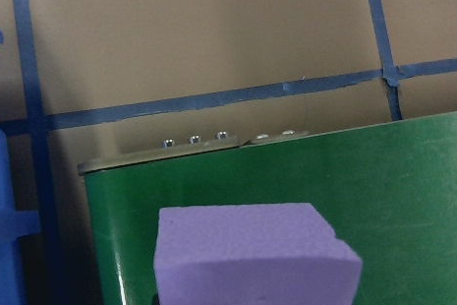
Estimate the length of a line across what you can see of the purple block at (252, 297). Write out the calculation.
Physical size ≈ 5.8 cm
Edge pixels: (159, 297), (353, 297)
Apparent size = 353 - 159 = 194 px
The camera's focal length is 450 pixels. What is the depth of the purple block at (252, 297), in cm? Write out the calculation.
Depth = focal length × physical size / apparent size = 450 × 5.8 / 194 = 13.5 cm
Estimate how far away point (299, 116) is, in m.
0.312
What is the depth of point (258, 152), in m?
0.232
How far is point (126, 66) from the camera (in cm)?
30.1
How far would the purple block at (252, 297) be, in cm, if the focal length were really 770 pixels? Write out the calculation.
Depth = focal length × physical size / apparent size = 770 × 5.8 / 194 = 23.0 cm
